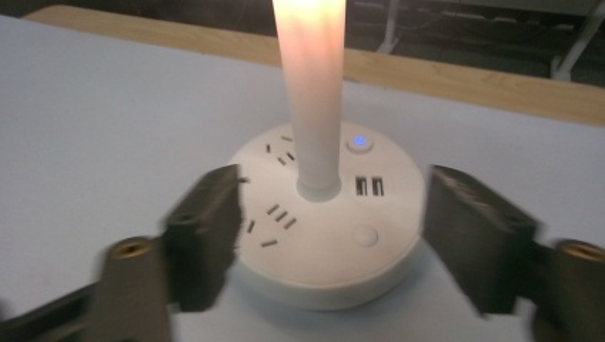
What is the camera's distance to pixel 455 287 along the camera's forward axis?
0.516 ft

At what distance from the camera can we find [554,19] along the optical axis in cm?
133.5

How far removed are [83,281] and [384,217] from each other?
16.7 cm

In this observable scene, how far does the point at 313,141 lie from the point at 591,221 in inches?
6.89

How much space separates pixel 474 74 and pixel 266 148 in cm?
25.9

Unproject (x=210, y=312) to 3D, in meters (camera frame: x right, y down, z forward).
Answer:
(-0.046, 0.072, 0.156)

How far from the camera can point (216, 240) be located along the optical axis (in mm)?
76

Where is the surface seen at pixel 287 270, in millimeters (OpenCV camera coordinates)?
(-6, 44, 139)

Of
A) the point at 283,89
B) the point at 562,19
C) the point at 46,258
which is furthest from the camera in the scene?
the point at 562,19

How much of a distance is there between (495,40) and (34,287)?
1.750m

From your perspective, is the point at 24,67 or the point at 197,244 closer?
the point at 197,244

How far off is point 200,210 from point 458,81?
0.322 metres

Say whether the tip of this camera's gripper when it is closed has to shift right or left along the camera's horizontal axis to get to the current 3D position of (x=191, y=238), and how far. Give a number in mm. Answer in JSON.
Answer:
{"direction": "left", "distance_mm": 33}

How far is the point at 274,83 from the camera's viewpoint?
295 millimetres

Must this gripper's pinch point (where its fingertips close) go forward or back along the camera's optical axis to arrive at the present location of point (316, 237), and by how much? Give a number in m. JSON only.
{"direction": "forward", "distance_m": 0.035}

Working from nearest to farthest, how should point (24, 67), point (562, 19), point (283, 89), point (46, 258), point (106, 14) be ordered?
1. point (46, 258)
2. point (283, 89)
3. point (24, 67)
4. point (106, 14)
5. point (562, 19)

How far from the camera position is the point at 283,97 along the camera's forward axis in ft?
0.914

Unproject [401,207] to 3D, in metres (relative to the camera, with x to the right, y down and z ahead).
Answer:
(0.051, 0.019, 0.158)

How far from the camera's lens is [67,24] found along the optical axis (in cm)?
46.1

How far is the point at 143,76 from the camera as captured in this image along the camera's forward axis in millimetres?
316

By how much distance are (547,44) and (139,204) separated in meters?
1.788

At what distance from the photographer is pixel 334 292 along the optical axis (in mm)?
134

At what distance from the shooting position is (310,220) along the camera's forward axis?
154 millimetres

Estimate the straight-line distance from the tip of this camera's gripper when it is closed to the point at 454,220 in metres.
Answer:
0.044

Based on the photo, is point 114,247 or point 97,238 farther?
point 97,238

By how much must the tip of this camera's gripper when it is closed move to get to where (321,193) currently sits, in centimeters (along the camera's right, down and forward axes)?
(0.1, 0.5, 4.6)

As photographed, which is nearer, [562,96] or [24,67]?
[562,96]
